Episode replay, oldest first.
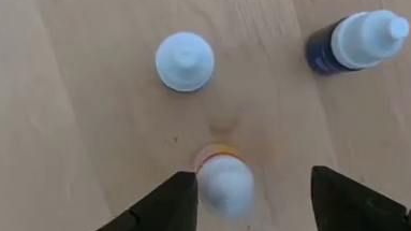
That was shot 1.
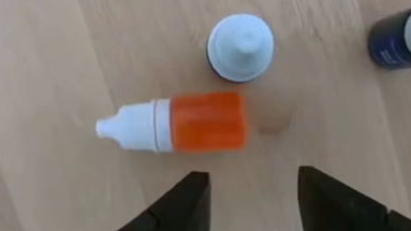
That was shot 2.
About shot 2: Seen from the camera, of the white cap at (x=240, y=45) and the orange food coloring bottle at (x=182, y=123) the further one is the orange food coloring bottle.
